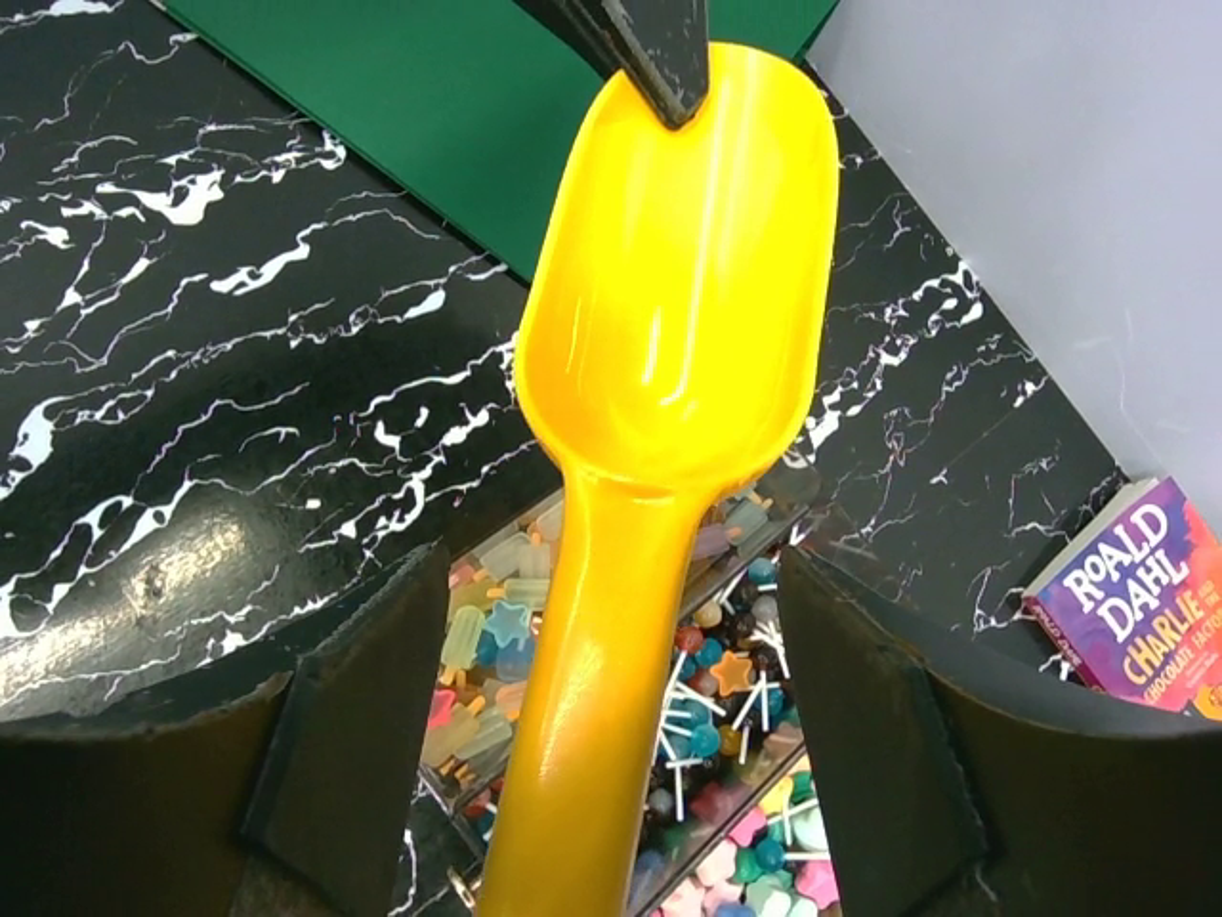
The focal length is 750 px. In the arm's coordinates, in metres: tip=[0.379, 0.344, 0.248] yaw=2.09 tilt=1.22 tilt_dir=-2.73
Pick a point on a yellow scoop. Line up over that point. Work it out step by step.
Yellow scoop: pixel (669, 342)
Where the gripper would land: (609, 564)
Error right in the image ~ 0.010 m
Error up in the image ~ 0.046 m
Image right, in the arm's axes = (cos(yaw), sin(yaw)) = (cos(2.09), sin(2.09)) = (-0.496, 0.868)
Image up, in the arm's axes = (-sin(yaw), cos(yaw)) = (-0.868, -0.496)
Move = error right * image right + error up * image up = 0.010 * (-0.496, 0.868) + 0.046 * (-0.868, -0.496) = (-0.045, -0.014) m
Target = tip + move = (0.379, 0.344) + (-0.045, -0.014) = (0.334, 0.330) m
Distance to move = sqrt((-0.045)**2 + (-0.014)**2) = 0.047 m
Lined up before moving (within 0.02 m)? 0.047 >= 0.02, so no
